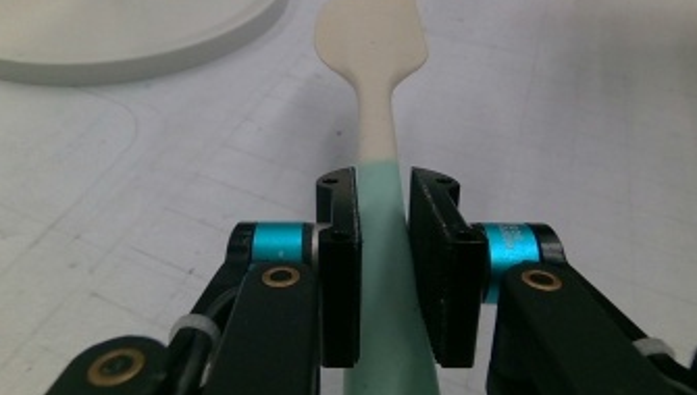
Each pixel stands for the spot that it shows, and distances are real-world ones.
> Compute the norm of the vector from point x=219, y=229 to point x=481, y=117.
approx. 132 mm
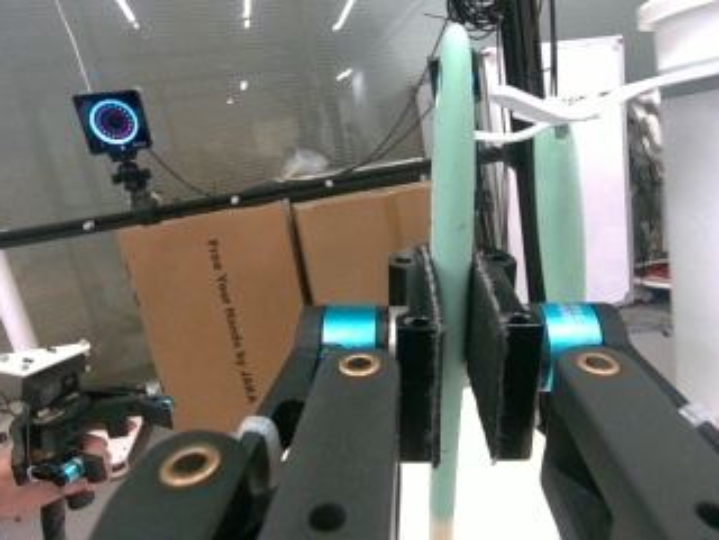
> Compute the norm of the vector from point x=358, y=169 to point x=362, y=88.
approx. 1604 mm
